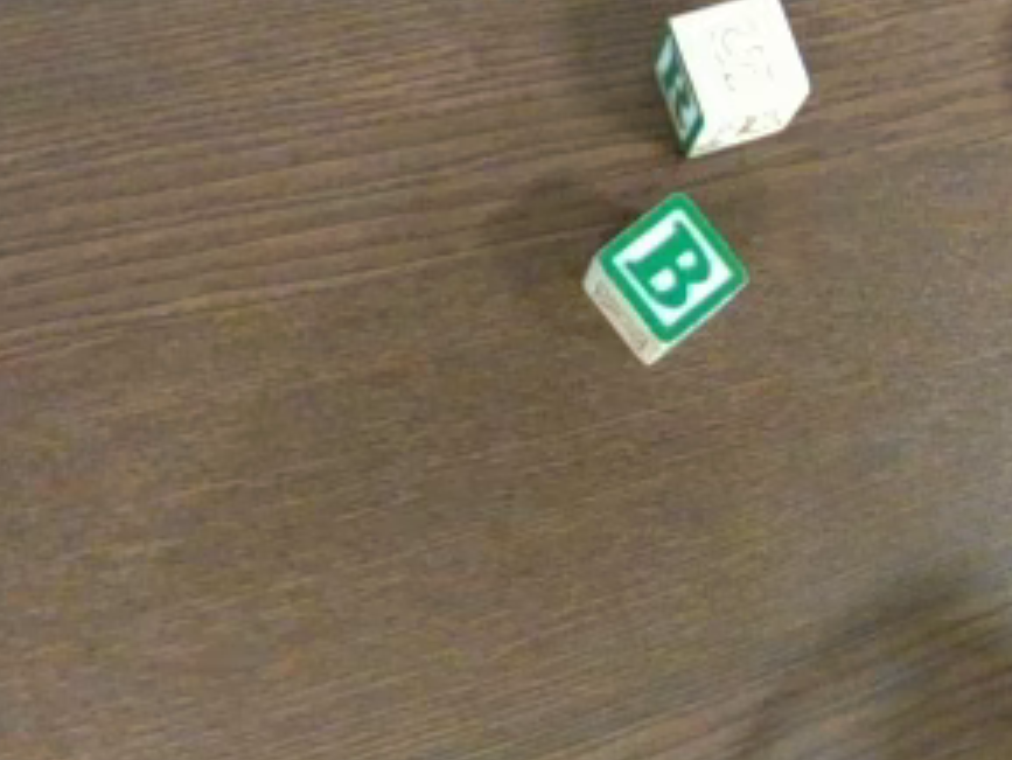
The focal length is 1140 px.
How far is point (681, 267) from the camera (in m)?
0.291
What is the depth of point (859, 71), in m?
0.336
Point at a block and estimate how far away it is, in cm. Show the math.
Position in the image: (663, 278)
Endpoints: (609, 321), (715, 236)
Size in the image = √((715 − 609)² + (321 − 236)²) = 136 px
Actual size ≈ 3.6 cm
Distance from the camera = focal length × actual size ÷ size in the image = 1140 × 3.6 ÷ 136 = 30.2 cm
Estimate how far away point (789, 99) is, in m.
0.301
